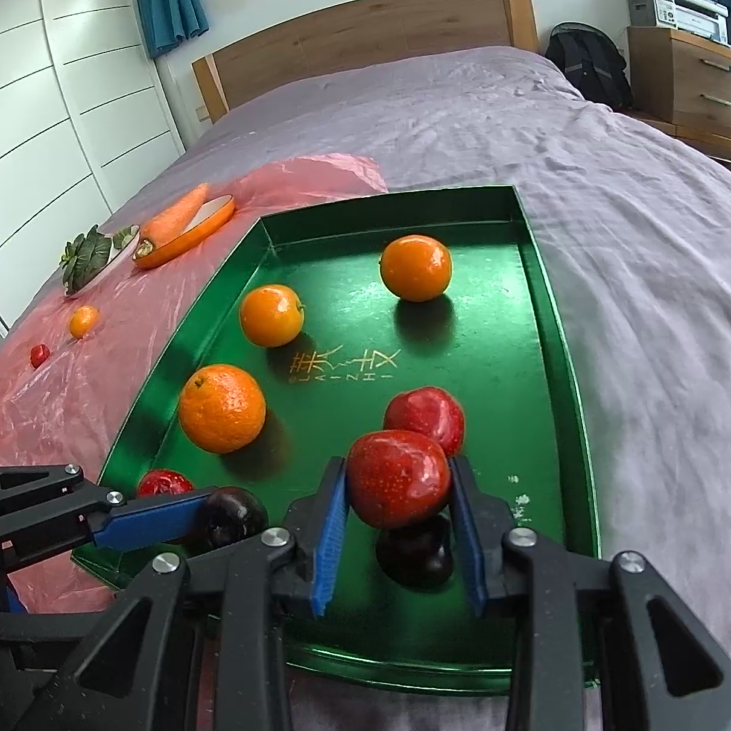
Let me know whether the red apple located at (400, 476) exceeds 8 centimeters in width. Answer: No
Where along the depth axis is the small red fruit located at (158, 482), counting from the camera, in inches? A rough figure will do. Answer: It's 5 inches away.
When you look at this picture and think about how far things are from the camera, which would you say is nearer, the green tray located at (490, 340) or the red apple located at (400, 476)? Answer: Pretty sure it's the red apple.
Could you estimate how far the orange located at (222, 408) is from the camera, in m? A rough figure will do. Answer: Looks like 0.15 meters.
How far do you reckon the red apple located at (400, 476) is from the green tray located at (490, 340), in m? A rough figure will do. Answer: Roughly 0.11 meters.
